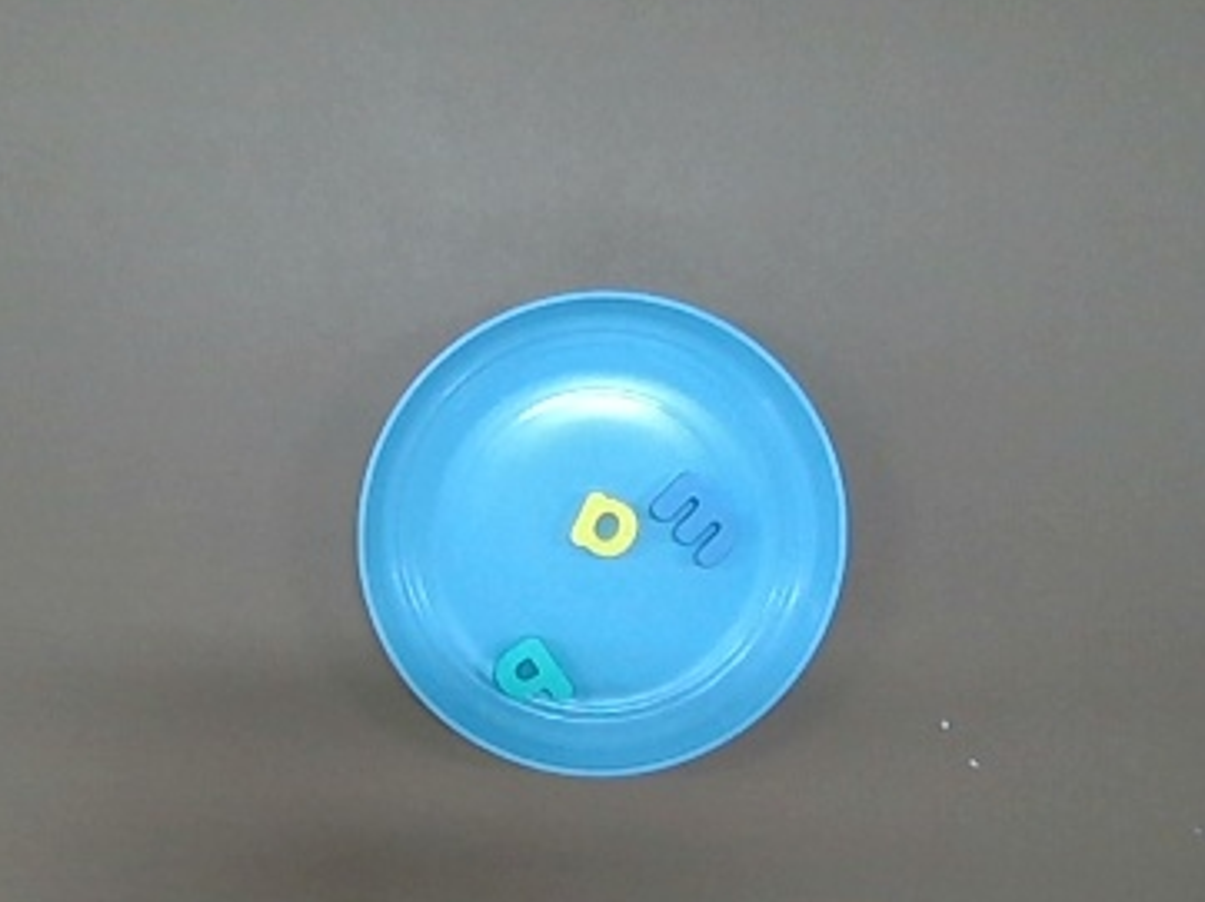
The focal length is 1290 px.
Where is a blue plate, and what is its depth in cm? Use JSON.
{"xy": [604, 494], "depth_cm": 53.6}
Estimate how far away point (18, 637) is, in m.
0.55
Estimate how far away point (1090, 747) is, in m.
0.56
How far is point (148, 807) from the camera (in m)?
0.57
